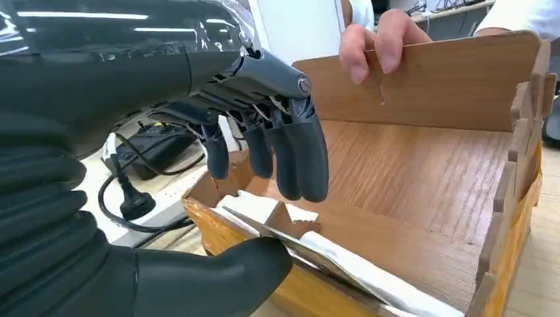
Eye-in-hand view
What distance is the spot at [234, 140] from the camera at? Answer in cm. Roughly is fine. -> 38 cm
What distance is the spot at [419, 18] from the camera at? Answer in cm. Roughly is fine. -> 187 cm
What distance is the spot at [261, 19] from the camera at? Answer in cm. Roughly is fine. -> 36 cm
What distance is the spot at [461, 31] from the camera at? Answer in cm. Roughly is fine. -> 188 cm
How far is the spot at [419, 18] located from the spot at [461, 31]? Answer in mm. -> 294 mm
